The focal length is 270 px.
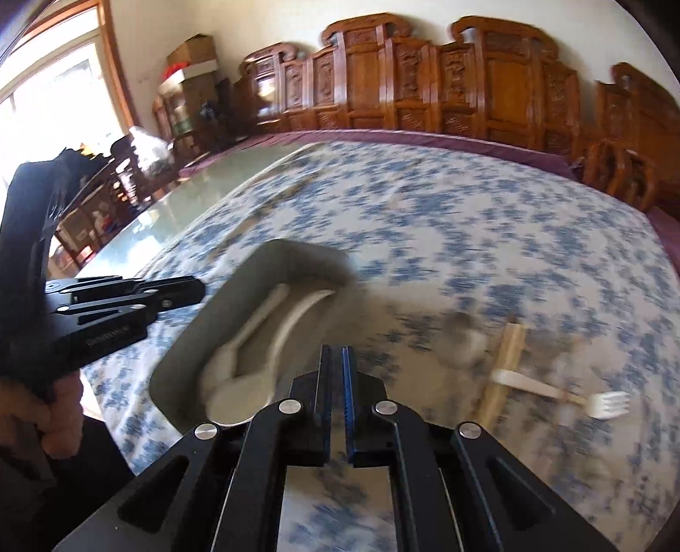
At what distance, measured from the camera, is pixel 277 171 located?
0.600 metres

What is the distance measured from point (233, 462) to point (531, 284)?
12.42 inches

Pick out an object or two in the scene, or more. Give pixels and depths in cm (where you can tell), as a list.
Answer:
- grey spoon (466, 338): 22.0 cm
- grey oblong tray (181, 356): 20.7 cm
- white fork (608, 404)
- bamboo stick (509, 349): 20.1 cm

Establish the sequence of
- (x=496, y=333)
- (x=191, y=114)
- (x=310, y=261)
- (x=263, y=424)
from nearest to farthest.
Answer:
(x=263, y=424) < (x=496, y=333) < (x=310, y=261) < (x=191, y=114)

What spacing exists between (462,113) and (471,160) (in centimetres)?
70.5

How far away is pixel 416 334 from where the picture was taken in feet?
0.769

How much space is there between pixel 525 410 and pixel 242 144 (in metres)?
1.780

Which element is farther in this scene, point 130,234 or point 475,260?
point 130,234

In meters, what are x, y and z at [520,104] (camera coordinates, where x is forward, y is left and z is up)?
(0.782, -0.779, 0.752)

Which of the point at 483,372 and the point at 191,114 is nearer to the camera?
the point at 483,372

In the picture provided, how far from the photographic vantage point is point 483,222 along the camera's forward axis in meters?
0.341

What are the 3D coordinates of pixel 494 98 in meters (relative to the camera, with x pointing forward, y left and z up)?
(0.838, -0.674, 0.788)

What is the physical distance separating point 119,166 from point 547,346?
169.7 cm

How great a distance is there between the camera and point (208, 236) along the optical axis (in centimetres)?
43.3

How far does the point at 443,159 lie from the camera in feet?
1.710

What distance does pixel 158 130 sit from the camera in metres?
1.477

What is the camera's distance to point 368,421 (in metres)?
0.073

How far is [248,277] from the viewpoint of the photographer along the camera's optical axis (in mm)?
272
